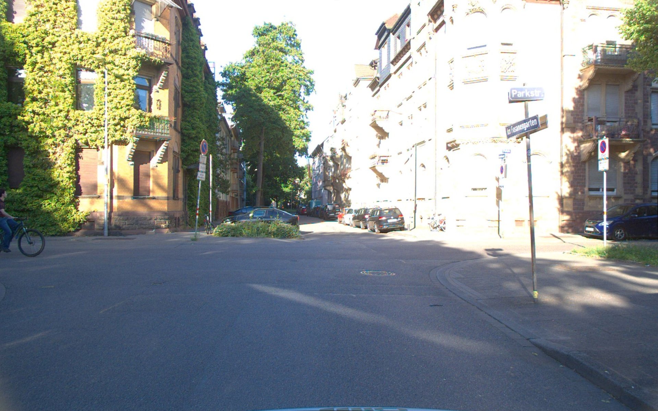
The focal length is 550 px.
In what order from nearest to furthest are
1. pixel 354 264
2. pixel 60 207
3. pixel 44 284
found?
pixel 44 284, pixel 354 264, pixel 60 207

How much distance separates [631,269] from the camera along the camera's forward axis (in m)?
11.7

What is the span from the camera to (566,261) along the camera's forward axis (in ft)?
45.6

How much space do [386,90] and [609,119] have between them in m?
21.3

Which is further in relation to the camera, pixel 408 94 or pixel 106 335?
pixel 408 94

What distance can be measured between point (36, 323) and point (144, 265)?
6.30 meters

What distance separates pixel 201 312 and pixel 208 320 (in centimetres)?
57

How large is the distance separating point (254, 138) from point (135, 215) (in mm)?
26069

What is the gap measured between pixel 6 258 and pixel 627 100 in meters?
28.6

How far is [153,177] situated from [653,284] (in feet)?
72.6

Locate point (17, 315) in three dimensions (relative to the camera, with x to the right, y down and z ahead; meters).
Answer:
(-4.38, 1.50, 7.65)

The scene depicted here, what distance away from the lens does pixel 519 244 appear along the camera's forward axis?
67.5 ft

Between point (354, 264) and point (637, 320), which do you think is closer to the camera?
point (637, 320)

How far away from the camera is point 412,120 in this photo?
1487 inches

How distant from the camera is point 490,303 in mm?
8584

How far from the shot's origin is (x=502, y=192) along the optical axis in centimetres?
2802

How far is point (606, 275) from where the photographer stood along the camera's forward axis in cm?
1064

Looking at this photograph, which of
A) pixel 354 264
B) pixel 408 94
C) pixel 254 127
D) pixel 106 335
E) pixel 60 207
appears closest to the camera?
pixel 106 335

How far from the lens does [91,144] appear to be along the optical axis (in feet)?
80.5

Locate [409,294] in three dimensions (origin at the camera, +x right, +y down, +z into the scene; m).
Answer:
(1.28, 1.51, 9.52)

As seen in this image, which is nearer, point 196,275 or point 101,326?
point 101,326

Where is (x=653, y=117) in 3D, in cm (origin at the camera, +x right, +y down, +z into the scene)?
(1702, -432, 2956)

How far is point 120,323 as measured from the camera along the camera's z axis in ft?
22.8
